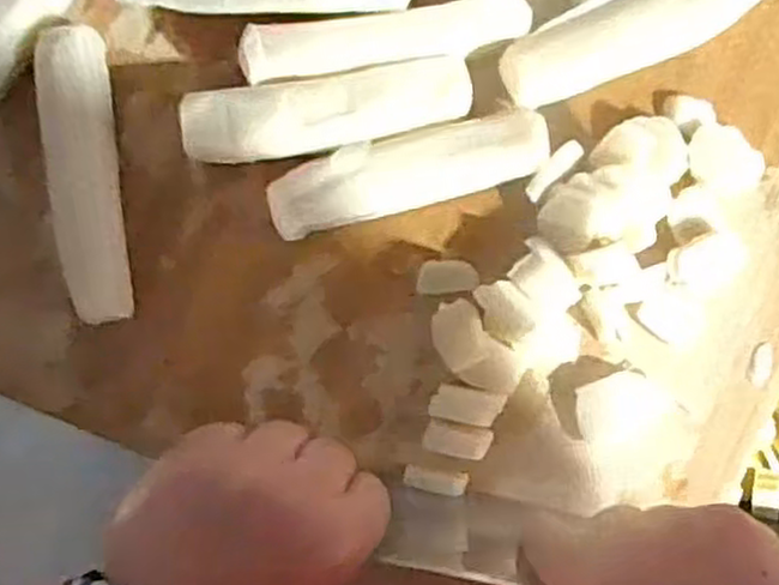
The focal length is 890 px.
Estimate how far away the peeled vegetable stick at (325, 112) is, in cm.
41.1
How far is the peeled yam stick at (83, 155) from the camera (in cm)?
41.2
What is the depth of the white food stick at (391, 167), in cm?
41.6
